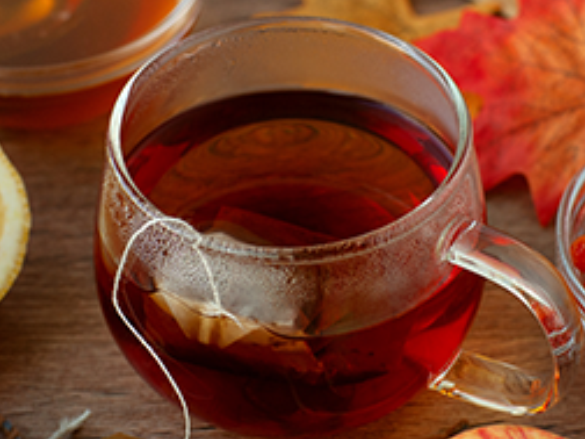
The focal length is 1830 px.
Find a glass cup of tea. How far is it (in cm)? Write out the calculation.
Location: (309, 235)
Endpoints: (114, 105), (555, 398)
Span in pixels = sqrt((555 - 114)**2 + (398 - 105)**2) = 529 px
Real span ~ 12.6 cm
Depth = focal length * real span / span in pixels = 1830 * 12.6 / 529 = 43.6 cm
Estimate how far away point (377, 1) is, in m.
0.575
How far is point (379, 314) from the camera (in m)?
0.415
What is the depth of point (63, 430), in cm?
45.7
